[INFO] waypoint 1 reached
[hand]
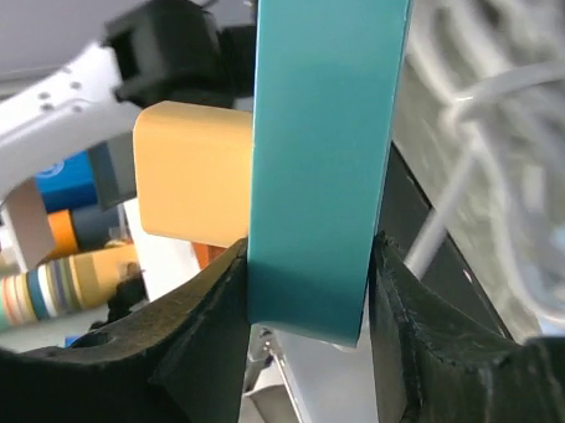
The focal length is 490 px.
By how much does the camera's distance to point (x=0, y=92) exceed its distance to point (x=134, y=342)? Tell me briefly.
By about 0.579 meters.
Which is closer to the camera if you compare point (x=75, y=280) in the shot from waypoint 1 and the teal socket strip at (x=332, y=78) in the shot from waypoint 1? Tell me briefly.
That's the teal socket strip at (x=332, y=78) in the shot from waypoint 1.
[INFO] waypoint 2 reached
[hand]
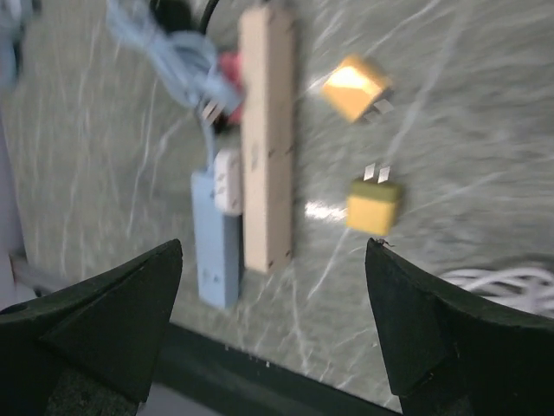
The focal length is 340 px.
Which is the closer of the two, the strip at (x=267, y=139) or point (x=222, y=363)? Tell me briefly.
Looks like the strip at (x=267, y=139).
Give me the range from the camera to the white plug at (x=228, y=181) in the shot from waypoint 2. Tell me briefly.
Roughly 0.322 meters from the viewpoint.
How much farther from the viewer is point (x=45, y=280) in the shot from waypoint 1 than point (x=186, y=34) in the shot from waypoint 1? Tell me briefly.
That's about 2.152 meters.
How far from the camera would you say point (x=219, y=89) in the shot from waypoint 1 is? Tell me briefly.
I'd say 0.379 meters.
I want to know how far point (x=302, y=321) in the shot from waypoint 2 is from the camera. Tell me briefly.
The depth is 0.393 meters.
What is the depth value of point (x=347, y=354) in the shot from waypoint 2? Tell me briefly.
Looks like 0.375 meters.
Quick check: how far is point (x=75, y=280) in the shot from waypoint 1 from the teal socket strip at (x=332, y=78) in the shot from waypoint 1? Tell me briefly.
Just about 2.665 meters.
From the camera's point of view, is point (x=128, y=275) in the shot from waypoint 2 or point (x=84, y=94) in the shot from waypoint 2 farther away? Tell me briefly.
That's point (x=84, y=94) in the shot from waypoint 2.
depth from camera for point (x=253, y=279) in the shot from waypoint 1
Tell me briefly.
The camera is 0.129 meters from point (x=253, y=279) in the shot from waypoint 1.
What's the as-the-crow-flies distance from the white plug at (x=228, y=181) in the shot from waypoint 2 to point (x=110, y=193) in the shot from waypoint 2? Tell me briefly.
About 0.275 meters, straight-line.
